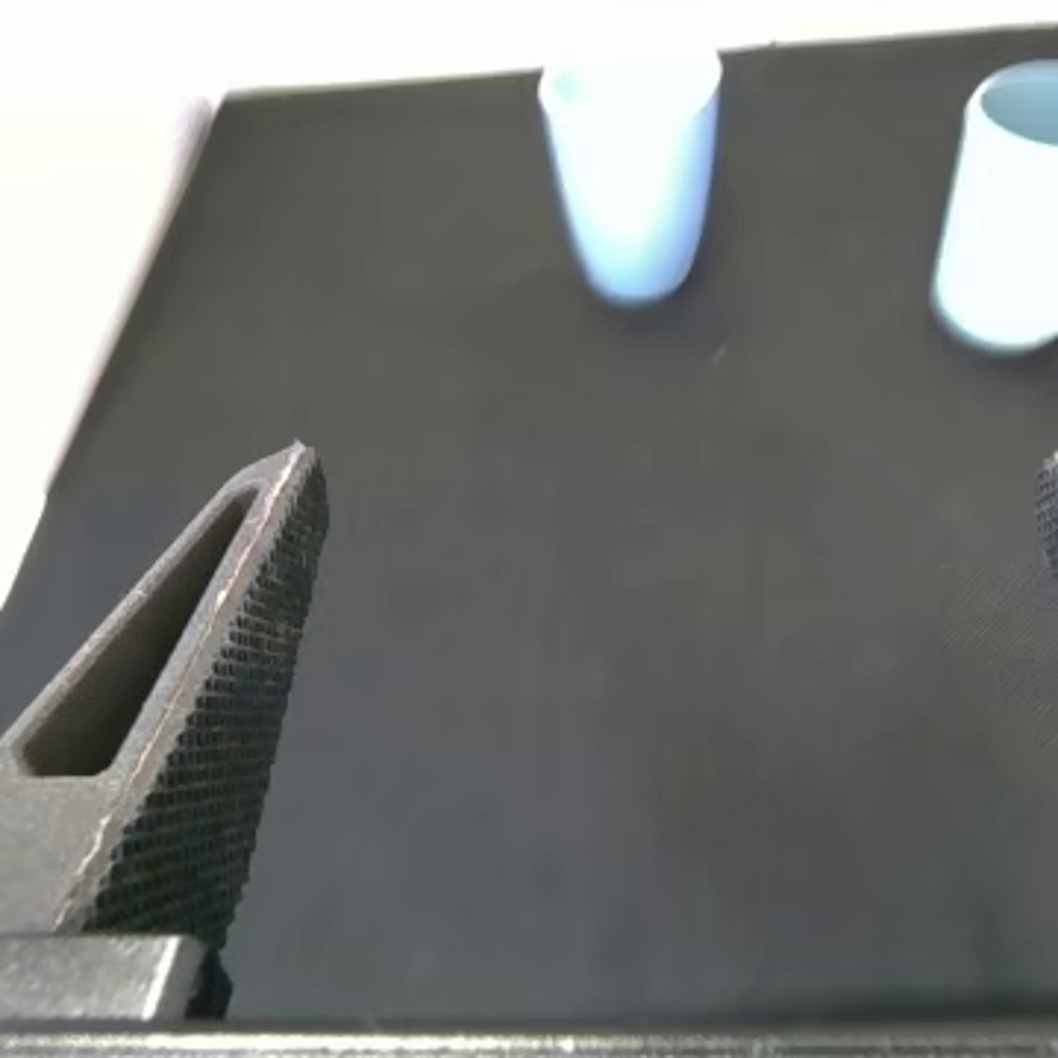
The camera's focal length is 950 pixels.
How wide does the blue cup located at x=633, y=171 measure (centimeters)? Round it. Spell it out.
seven centimetres

What is the longest measurement of the blue cup located at x=633, y=171 (centimeters)? Round it. Spell it out.
eleven centimetres

Compute the depth of the teal cup located at x=1038, y=201 in camera coordinates. (in centimeters) Round it. Spell it out.
thirty-seven centimetres

Looking at this photo, what's the depth of the blue cup located at x=633, y=171 (centimeters)? Round it. Spell it out.
forty-one centimetres

How far is the teal cup located at x=1038, y=201 to the blue cup located at x=633, y=171 (centimeters)? Round it. Spell it out.
seventeen centimetres

